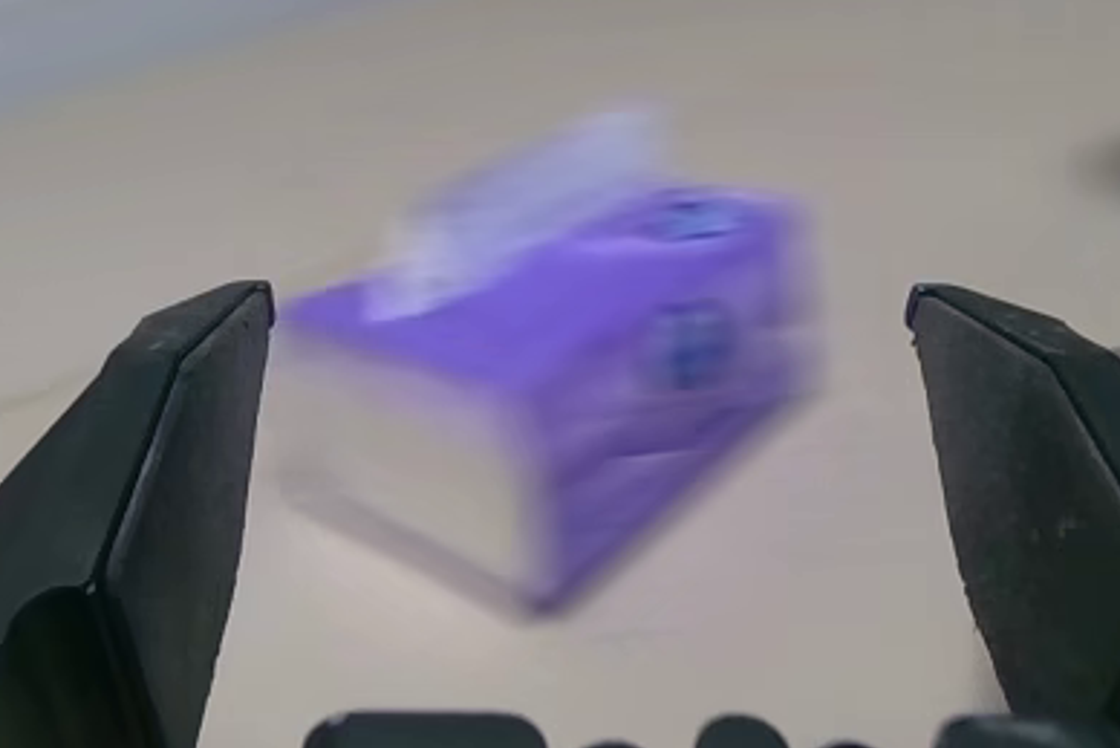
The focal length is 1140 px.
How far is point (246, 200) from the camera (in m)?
0.617
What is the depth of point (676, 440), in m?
0.291
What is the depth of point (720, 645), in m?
0.252
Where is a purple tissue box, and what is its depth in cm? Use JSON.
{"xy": [506, 431], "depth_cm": 25.1}
